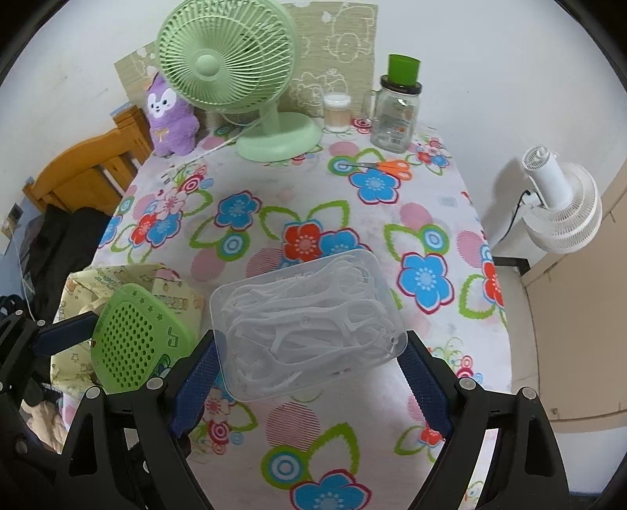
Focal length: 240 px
Out of the green desk fan at pixel 231,71 and the green lid at pixel 403,70, closest to the camera is the green desk fan.
Between pixel 432,246 and the purple plush at pixel 171,114, the nearer to the camera turns out to be pixel 432,246.
Measured point to point, the purple plush at pixel 171,114 and the green lid at pixel 403,70 are 17.7 inches apart.
From the viewpoint of this photo, pixel 125,150 is 18.5 inches away.
The distance between the lens and pixel 376,465 is 7.4 inches.
